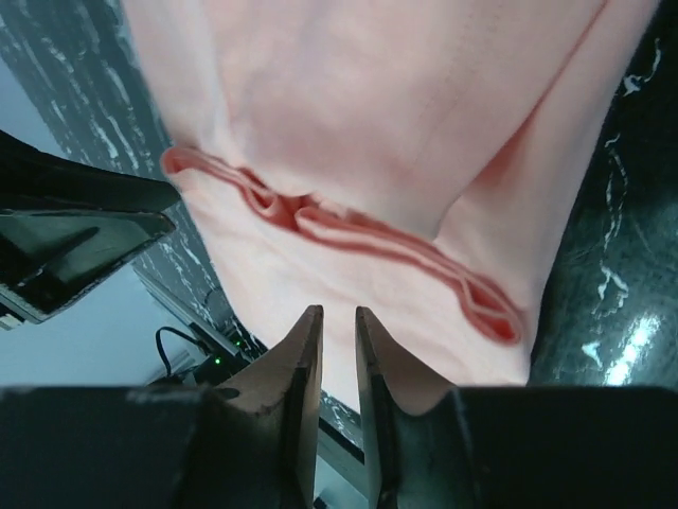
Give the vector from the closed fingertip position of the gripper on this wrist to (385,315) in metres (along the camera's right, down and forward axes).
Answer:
(0.022, 0.008, 0.057)

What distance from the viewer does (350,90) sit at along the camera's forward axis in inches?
5.37

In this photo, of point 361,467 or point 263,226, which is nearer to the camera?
point 263,226

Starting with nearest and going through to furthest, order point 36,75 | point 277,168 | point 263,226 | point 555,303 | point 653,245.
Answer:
point 653,245 → point 555,303 → point 277,168 → point 263,226 → point 36,75

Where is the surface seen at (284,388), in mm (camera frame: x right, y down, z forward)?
(-11, 23, 75)

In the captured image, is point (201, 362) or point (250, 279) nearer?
point (250, 279)

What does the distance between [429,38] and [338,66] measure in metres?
0.034

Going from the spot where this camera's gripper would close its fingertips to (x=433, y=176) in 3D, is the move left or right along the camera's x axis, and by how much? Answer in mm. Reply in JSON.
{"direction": "right", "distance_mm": 31}

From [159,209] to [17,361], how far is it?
26.51 inches

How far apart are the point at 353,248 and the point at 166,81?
13.8cm

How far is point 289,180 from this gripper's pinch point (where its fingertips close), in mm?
65

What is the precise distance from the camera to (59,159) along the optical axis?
0.237 m

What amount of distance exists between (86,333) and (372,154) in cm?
83.6

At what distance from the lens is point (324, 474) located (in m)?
0.681

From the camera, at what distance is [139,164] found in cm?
38.2

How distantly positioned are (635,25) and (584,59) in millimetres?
11

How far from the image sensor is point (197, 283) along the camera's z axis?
50.3cm

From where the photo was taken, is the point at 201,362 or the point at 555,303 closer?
the point at 555,303

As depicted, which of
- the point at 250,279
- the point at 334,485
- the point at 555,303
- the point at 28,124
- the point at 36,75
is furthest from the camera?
the point at 334,485

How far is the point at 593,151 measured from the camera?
4.25 inches

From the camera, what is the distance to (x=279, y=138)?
17.1 cm

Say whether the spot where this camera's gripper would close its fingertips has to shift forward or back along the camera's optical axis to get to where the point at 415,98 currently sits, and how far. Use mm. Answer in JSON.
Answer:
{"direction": "back", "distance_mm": 26}

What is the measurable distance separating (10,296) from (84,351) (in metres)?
0.701

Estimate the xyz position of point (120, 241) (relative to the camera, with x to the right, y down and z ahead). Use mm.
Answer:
(-120, -10, 221)

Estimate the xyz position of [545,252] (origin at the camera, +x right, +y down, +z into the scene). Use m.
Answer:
(0.063, -0.002, 0.128)

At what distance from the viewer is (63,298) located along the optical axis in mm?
223

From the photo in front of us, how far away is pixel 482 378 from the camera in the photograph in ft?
0.607
